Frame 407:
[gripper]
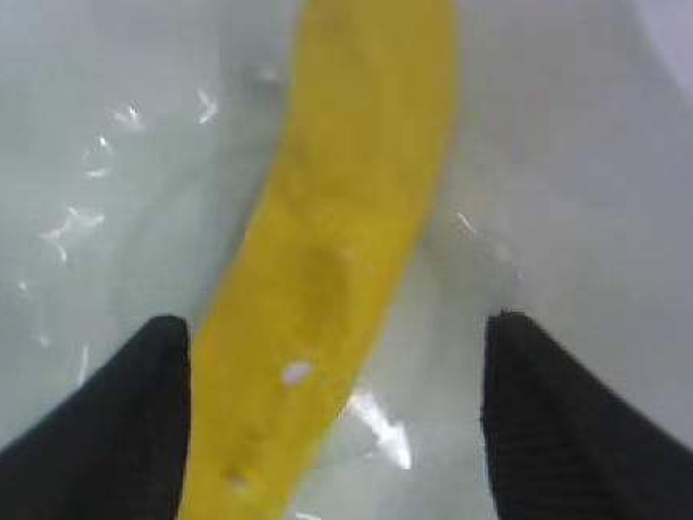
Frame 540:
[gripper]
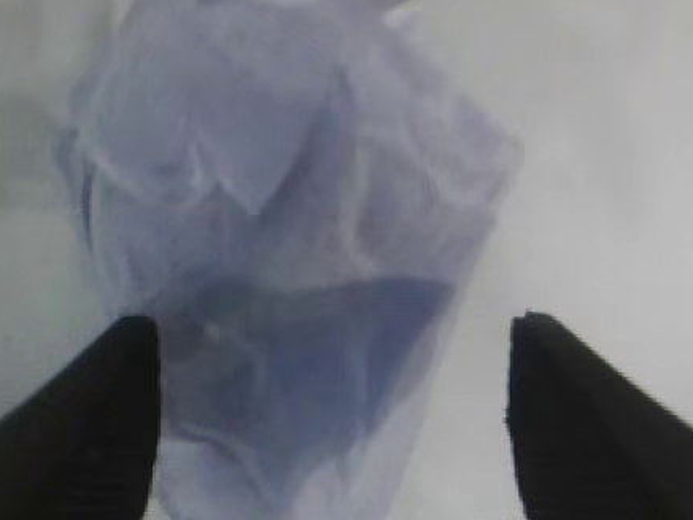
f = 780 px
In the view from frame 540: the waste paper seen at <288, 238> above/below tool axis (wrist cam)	0.8 in up
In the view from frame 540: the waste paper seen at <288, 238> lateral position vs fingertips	0.3 in to the left
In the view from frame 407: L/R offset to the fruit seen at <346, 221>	0.1 in to the right
